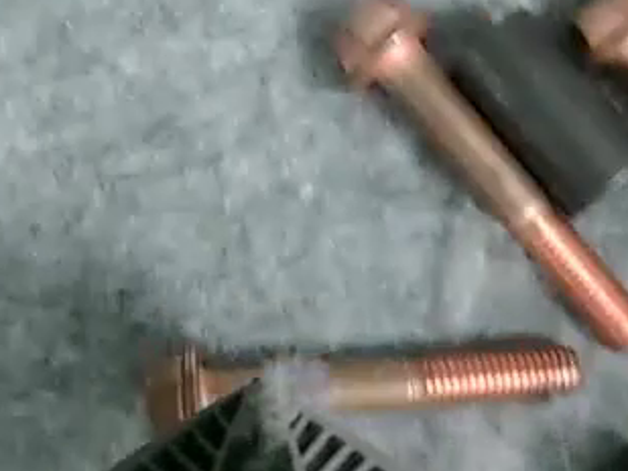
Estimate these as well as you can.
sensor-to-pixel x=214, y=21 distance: 7 inches
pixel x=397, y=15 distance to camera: 6 inches
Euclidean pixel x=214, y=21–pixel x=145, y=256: 2 inches
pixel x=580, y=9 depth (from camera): 7 inches
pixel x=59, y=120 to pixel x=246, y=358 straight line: 2 inches
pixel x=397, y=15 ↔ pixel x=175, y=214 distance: 2 inches
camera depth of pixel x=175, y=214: 6 inches
